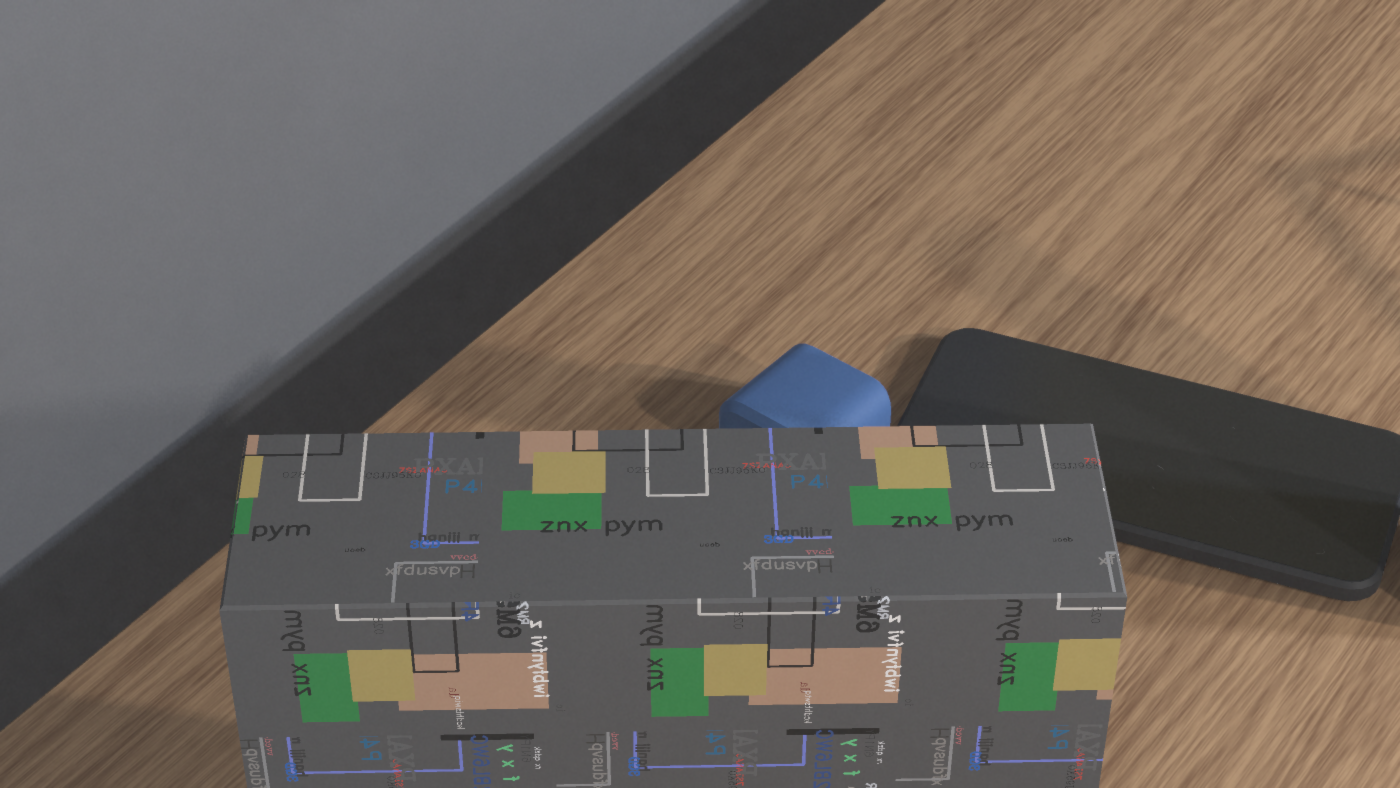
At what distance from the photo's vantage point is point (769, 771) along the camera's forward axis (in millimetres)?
643

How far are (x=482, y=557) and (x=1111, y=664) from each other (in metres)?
0.14

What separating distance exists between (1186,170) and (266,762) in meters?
0.48

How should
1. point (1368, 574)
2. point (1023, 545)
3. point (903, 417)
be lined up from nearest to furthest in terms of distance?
point (1023, 545)
point (1368, 574)
point (903, 417)

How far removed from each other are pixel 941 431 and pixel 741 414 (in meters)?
0.21

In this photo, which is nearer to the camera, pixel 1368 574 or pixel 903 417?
pixel 1368 574

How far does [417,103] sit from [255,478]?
0.35 m

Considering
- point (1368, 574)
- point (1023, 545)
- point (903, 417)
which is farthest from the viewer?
point (903, 417)

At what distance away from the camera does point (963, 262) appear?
37.41 inches

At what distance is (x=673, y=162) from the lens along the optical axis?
1.13m

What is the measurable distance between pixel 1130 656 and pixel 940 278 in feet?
0.60

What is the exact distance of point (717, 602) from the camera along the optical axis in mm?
606

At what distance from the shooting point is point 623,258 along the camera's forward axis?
3.121 feet

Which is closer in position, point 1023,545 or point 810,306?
point 1023,545

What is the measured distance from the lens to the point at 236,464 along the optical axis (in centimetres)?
95.8

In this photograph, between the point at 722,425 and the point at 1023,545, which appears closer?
the point at 1023,545

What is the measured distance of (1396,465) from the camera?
861 mm

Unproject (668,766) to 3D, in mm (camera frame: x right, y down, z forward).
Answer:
(-7, 87, 641)

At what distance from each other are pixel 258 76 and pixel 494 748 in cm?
32.2

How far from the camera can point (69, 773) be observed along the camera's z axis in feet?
2.54

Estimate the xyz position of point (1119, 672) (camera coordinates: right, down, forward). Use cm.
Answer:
(12.3, 8.1, 80.5)

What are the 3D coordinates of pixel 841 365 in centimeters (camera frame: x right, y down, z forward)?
(4.5, -0.9, 86.9)

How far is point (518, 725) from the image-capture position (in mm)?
631
